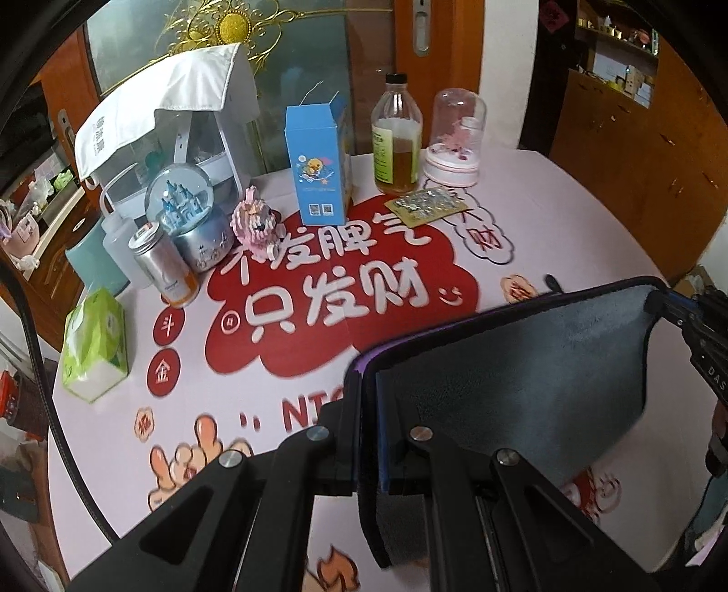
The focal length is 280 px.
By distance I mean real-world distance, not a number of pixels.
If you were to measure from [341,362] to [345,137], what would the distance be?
29.7 cm

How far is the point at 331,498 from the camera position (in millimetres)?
197

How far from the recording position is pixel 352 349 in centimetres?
27.9

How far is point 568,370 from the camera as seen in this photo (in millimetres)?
155

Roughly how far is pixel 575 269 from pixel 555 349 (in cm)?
27.1

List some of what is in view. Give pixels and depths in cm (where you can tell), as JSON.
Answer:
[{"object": "pink cloth", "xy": [569, 237], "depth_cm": 36.7}, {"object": "snow globe", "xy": [187, 214], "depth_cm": 30.3}, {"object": "tissue pack", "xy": [93, 344]}, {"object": "blue box", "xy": [316, 166], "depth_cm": 31.1}, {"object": "can", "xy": [166, 267], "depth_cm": 27.4}, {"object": "oil bottle", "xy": [396, 137], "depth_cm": 34.3}]

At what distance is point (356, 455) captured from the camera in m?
0.068

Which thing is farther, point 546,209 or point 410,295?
point 546,209

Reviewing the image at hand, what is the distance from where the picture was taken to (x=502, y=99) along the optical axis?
46.7 centimetres

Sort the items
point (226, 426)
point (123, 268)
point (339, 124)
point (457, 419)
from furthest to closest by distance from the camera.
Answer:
point (123, 268) > point (339, 124) > point (226, 426) > point (457, 419)

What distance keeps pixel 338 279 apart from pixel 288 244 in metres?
0.101

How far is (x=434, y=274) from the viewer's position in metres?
0.329

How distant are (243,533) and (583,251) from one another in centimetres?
52.0

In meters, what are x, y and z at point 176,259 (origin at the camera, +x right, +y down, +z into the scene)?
(-0.227, -0.060, 0.285)

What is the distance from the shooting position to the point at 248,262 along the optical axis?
1.182ft

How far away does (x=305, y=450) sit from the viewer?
2.51 inches

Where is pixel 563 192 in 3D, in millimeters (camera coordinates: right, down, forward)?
(440, -253, 453)

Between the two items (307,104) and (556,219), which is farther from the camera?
(556,219)
